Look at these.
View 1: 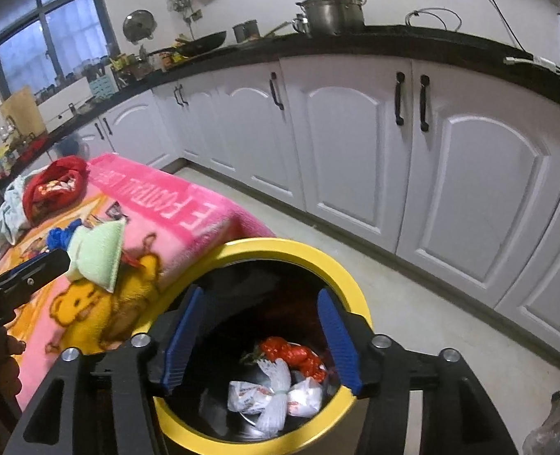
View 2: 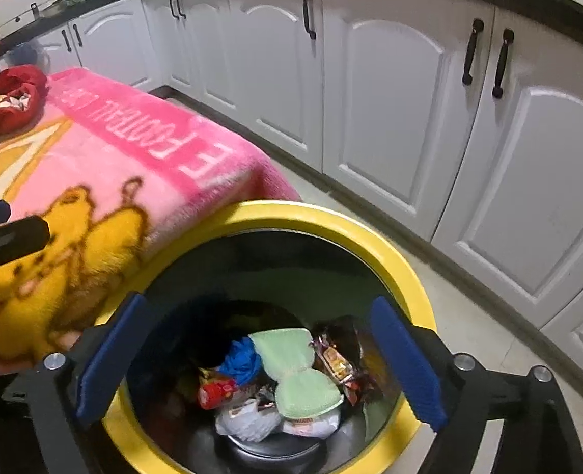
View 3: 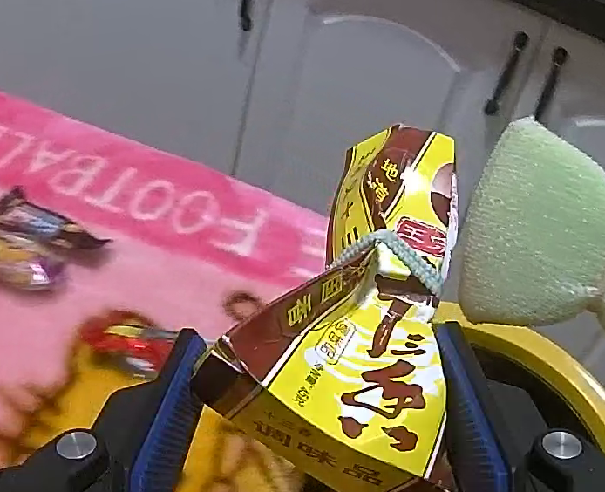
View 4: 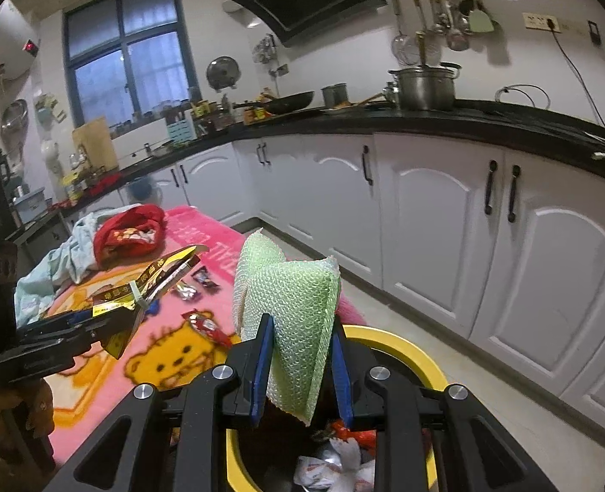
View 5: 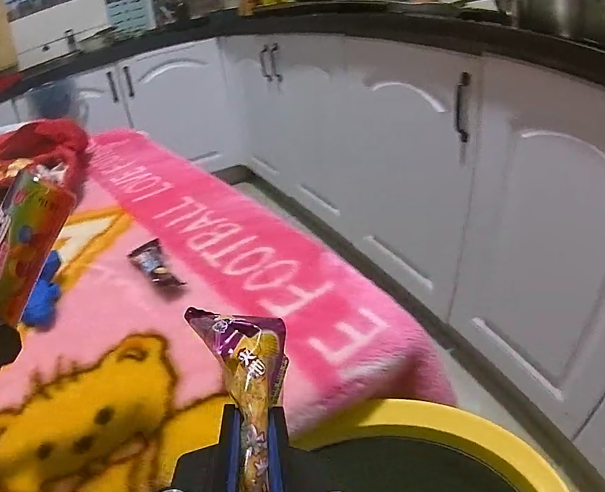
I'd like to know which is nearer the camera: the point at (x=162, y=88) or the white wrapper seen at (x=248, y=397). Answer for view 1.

The white wrapper seen at (x=248, y=397) sits closer.

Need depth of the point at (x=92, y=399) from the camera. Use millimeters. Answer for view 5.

About 227 millimeters from the camera.

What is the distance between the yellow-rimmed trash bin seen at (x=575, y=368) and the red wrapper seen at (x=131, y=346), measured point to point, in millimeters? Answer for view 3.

Around 327 millimeters.

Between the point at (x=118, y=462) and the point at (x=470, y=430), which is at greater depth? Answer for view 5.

The point at (x=470, y=430) is further away.

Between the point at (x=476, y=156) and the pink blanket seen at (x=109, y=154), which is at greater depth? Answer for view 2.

That would be the point at (x=476, y=156).

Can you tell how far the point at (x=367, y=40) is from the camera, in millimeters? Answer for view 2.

551 millimeters, roughly.

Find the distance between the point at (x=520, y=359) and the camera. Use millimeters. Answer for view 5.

Looks like 717 millimeters.

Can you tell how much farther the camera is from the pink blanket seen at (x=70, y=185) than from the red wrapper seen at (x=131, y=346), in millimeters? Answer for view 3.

By about 100 millimeters.

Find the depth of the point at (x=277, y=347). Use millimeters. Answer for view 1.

The camera is 422 millimeters from the point at (x=277, y=347).

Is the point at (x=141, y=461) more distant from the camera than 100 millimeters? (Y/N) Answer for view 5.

Y.

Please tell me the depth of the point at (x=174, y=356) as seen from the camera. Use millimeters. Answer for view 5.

258 millimeters or so.

